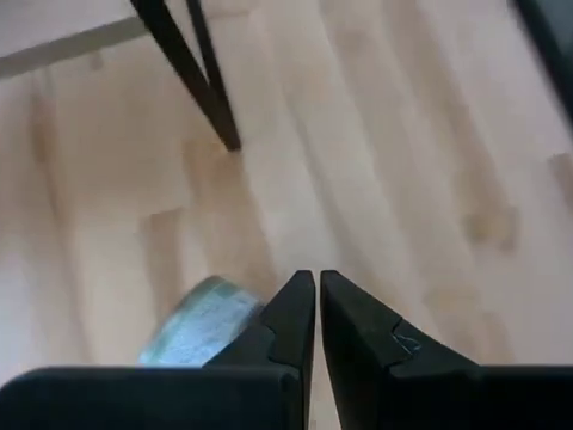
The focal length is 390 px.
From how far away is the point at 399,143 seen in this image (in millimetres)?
275

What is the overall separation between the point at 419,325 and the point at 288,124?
0.540 ft

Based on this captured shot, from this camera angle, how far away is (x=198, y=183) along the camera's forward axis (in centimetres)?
27.7

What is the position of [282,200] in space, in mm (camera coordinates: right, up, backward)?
(-3, 10, -272)

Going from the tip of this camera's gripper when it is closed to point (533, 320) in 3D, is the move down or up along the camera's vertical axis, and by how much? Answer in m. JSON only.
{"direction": "down", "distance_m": 0.048}

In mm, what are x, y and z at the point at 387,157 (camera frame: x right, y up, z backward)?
(71, 41, -274)

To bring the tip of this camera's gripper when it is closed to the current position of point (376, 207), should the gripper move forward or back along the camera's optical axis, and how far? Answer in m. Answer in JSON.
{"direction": "forward", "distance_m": 0.158}

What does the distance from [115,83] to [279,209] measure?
162mm

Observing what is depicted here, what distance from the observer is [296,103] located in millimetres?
284

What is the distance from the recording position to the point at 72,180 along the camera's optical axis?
0.281 metres

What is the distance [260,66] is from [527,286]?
0.241m

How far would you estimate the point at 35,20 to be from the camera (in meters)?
0.302

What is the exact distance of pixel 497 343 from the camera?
0.809ft

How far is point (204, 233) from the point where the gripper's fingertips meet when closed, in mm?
173

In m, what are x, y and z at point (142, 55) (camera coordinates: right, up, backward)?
(-0.111, 0.123, -0.297)

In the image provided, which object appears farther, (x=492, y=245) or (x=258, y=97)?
(x=258, y=97)

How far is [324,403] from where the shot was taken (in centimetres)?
24.3

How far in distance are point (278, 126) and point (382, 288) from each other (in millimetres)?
135

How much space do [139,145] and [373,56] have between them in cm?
18.6

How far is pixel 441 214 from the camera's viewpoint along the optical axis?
26.4cm

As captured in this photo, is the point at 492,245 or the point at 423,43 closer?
the point at 492,245

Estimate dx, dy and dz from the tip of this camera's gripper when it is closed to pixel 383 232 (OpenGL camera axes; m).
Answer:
(0.058, 0.008, -0.155)

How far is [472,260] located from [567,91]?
144 mm

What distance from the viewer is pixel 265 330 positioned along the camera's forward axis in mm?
69
